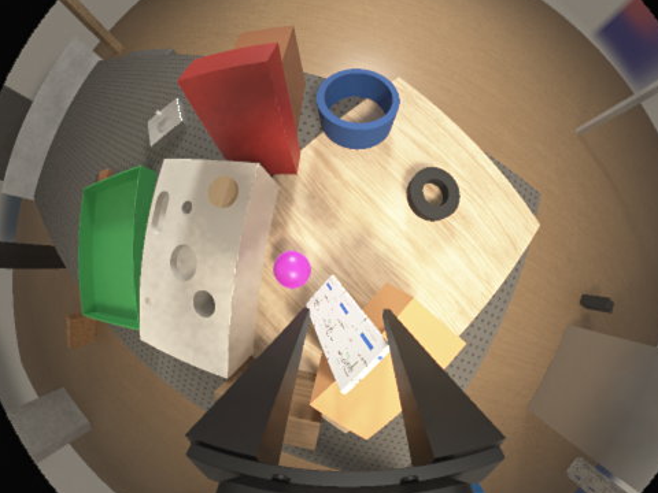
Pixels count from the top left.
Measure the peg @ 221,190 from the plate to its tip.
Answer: 0.7 cm
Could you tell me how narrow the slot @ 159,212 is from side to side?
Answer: 2.0 cm
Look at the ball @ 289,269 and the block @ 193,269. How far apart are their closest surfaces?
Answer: 1.9 cm
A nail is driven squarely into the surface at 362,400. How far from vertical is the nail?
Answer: 0°
